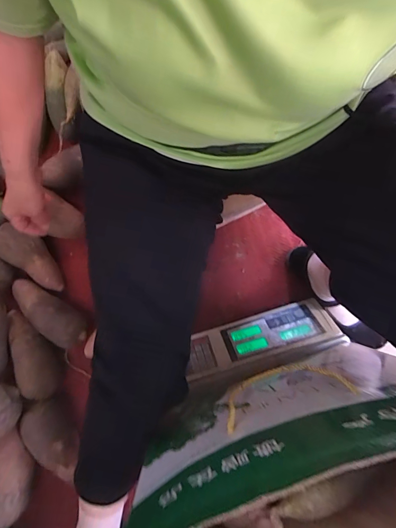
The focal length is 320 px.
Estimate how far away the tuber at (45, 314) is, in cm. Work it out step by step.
Edge pixels: (11, 287), (85, 339)
Real span ≈ 17.7 cm
Span in the image = √((85 − 11)² + (339 − 287)²) = 90 px
Distance from the camera = focal length × real span ÷ span in the image = 320 × 17.7 ÷ 90 = 62.9 cm
